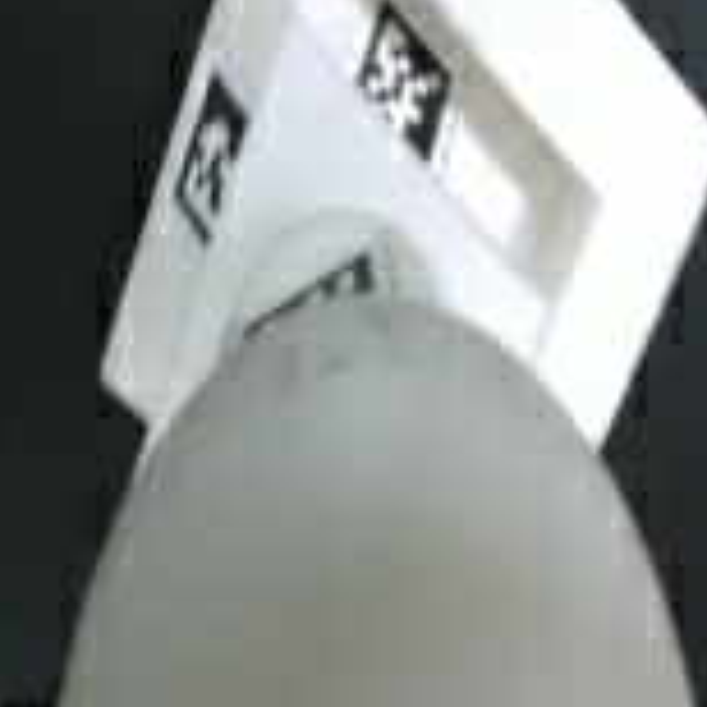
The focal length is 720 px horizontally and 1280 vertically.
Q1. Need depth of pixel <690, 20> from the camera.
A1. 7.5 in

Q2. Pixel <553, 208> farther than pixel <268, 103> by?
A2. 2.3 in

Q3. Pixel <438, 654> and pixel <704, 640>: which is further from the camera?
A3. pixel <704, 640>

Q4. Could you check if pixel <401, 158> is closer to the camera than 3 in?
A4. no

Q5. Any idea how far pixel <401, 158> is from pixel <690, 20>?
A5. 4.1 in

